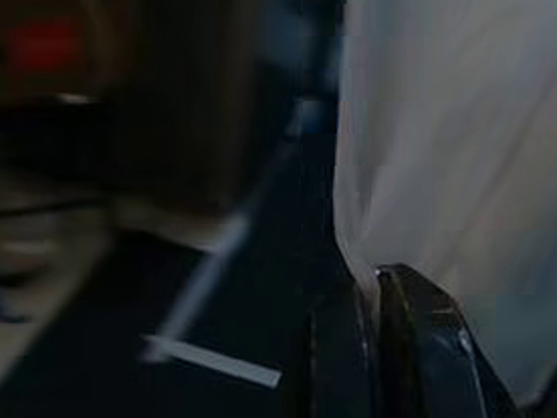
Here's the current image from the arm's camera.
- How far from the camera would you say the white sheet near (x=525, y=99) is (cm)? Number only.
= 11.3
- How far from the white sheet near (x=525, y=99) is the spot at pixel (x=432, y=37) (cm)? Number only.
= 1.7
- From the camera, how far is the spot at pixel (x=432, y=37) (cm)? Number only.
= 12.1
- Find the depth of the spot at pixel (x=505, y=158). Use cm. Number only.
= 11.2
